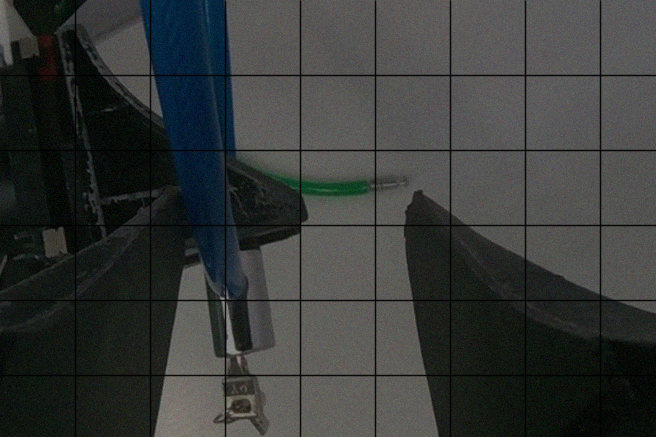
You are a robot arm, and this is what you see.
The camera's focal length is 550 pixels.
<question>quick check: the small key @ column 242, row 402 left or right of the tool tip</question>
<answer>left</answer>
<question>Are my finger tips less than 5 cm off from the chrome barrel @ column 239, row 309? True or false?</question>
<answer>false</answer>
